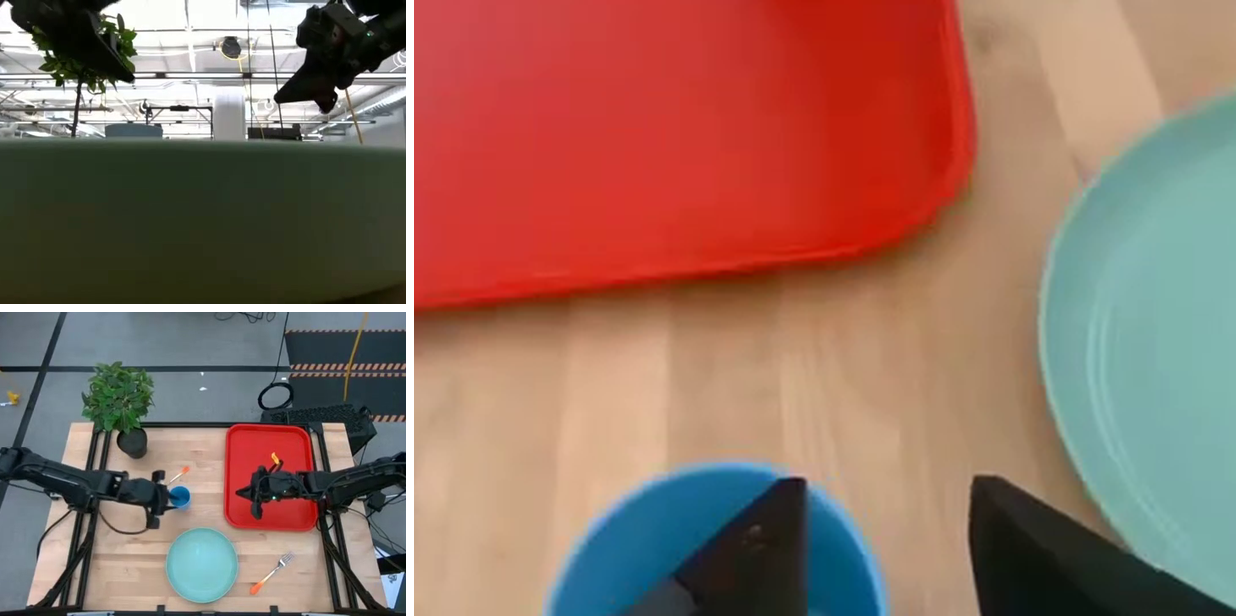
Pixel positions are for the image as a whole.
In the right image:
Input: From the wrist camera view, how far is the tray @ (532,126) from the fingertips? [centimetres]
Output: 37.8 centimeters
